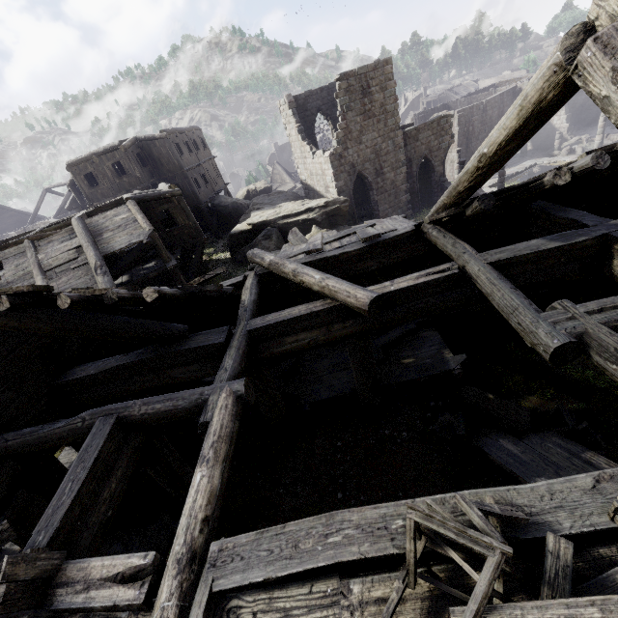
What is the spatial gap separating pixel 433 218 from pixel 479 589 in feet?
18.5

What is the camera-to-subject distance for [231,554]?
9.25ft

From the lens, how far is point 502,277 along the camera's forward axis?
16.6ft

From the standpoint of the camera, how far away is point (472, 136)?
113 ft

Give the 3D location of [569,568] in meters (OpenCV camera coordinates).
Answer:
(1.68, 1.67, 1.99)

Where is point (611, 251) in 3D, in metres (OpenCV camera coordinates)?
(5.14, -0.98, 5.25)

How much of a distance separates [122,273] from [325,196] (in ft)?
50.0

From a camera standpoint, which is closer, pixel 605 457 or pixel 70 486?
pixel 70 486

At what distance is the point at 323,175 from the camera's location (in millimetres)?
22281

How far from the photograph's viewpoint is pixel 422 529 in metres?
2.36

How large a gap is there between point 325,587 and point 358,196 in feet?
96.3

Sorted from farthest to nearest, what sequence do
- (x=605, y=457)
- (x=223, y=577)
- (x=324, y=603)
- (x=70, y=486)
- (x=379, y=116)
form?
(x=379, y=116) > (x=605, y=457) > (x=70, y=486) > (x=223, y=577) > (x=324, y=603)

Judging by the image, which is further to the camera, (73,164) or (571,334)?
(73,164)

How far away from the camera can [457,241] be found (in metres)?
6.36

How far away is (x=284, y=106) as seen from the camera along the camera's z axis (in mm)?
22656

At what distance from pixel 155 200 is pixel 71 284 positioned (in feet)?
19.5

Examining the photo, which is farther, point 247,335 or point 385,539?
point 247,335

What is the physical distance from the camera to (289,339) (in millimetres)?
6234

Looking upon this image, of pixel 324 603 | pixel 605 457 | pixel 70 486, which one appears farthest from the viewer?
pixel 605 457

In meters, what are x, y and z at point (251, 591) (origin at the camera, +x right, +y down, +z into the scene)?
(-0.49, 2.40, 2.62)

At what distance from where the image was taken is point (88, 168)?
22.2 metres

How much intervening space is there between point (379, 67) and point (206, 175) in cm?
1705

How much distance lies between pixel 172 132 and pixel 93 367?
24.0 meters
